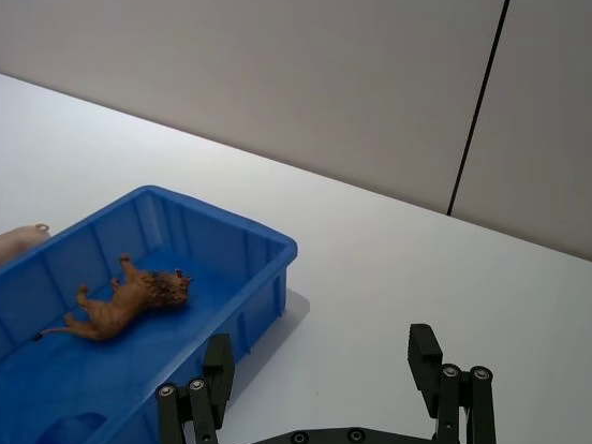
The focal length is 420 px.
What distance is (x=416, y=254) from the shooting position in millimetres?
452

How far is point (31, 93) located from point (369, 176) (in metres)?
0.664

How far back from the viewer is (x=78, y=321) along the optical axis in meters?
0.363

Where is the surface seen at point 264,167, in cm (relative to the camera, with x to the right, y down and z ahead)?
(-4.4, -7.6, 59.7)

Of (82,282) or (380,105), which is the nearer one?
(82,282)

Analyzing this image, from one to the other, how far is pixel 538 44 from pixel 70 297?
1.559ft

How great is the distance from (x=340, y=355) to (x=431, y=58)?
314 mm

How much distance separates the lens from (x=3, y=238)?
391 mm

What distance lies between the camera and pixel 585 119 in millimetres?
387

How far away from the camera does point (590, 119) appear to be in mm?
384

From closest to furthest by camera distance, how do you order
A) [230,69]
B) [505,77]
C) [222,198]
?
[505,77] < [222,198] < [230,69]

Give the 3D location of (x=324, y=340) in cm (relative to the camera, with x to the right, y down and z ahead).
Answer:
(2.5, 10.2, 35.9)

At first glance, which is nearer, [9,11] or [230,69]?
[230,69]

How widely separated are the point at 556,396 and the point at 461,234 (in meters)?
0.204

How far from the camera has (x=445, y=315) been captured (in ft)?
1.255

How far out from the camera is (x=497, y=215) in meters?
0.483

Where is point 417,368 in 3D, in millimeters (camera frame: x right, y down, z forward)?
(46, 56, 157)

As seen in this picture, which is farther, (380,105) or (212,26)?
(212,26)

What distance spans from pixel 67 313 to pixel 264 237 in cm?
18.6

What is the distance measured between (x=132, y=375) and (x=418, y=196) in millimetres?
378

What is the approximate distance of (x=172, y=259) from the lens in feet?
1.414

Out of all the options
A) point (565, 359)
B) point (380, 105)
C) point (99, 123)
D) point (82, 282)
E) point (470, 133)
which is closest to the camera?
point (565, 359)

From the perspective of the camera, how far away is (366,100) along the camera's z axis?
19.93 inches
